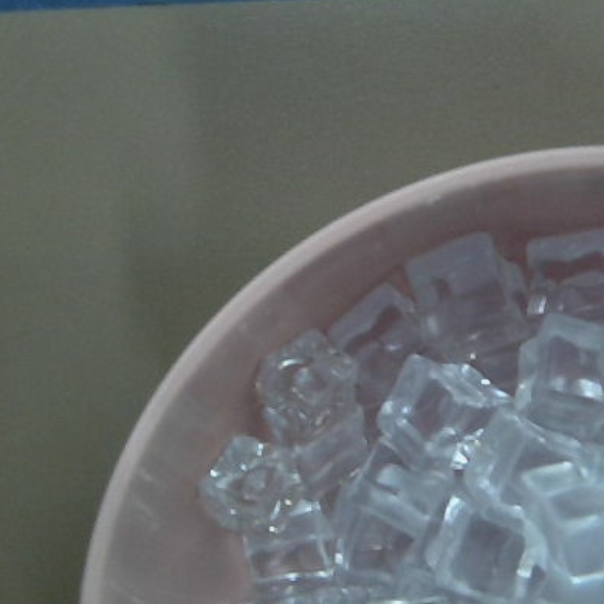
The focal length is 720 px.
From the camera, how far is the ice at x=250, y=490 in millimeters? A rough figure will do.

183

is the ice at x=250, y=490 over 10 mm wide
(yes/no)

Yes.

